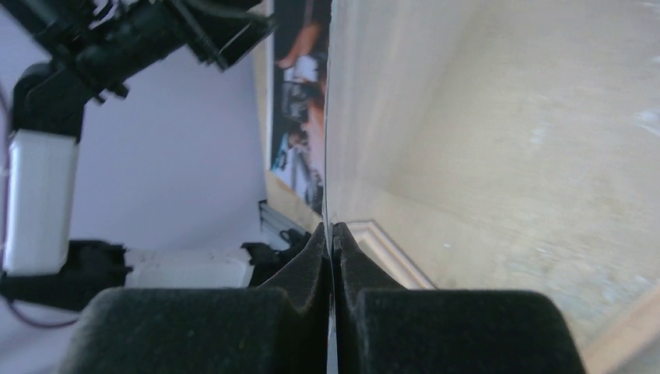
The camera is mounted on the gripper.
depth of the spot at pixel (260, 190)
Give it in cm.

Maybe 91.9 cm.

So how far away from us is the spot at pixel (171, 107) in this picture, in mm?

The camera is 753 mm from the spot at pixel (171, 107).

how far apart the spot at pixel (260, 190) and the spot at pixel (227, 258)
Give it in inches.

Roughly 14.0 in in a straight line.

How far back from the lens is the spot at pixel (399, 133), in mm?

Approximately 424 mm.

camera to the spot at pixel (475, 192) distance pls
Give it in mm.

Roughly 347 mm.

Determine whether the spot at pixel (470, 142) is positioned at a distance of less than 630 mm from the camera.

yes

